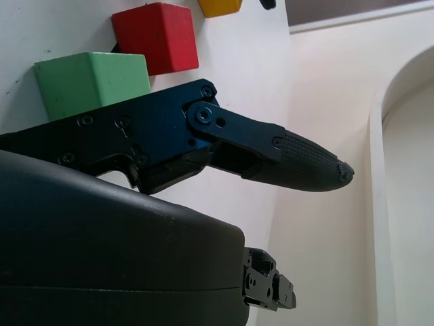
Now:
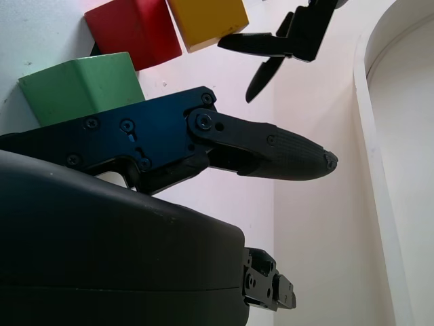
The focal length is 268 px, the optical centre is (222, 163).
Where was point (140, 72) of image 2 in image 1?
[154, 77]
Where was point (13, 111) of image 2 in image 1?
[23, 93]
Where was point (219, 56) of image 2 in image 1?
[237, 77]
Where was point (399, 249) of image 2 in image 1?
[393, 303]
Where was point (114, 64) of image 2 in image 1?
[127, 63]
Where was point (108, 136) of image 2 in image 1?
moved
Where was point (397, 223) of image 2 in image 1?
[395, 275]
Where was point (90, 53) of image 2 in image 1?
[110, 52]
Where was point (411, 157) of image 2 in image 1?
[418, 208]
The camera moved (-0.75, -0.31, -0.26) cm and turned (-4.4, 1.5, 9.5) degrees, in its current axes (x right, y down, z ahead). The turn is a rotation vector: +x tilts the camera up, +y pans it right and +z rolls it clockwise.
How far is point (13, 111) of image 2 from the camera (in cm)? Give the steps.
Match in image 1: (23, 93)
Lens distortion: small
Corrected for the turn = (23, 93) rotated by (4.4, -1.5, -9.5) degrees = (-3, 105)
Shift in x = -3 - 13 = -16 px
Pixels from centre = -3 - 222 = -225 px
Depth = (focal length · move right - pixels from centre · move ahead) / shift = (268 · (-0.75) - (-225) · (-0.26)) / (-16) = (-201 - 58.5) / (-16) = -259.5 / (-16) = 16.2 cm
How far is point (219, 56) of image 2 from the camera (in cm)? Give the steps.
Match in image 1: (237, 77)
Lens distortion: small
Corrected for the turn = (237, 77) rotated by (4.4, -1.5, -9.5) degrees = (214, 53)
Shift in x = 214 - 219 = -5 px, too small to triangulate
Depth ≈ 44.4 cm
